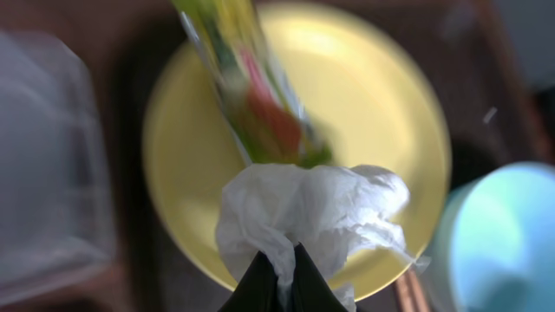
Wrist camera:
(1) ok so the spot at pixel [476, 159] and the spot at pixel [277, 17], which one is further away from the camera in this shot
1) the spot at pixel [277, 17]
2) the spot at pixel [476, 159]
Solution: 2) the spot at pixel [476, 159]
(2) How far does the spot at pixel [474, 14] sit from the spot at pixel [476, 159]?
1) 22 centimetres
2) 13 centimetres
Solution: 2) 13 centimetres
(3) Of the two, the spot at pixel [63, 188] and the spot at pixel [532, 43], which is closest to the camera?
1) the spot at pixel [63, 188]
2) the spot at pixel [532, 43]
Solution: 1) the spot at pixel [63, 188]
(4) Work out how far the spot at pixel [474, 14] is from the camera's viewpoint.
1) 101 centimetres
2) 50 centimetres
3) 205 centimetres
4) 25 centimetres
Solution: 4) 25 centimetres
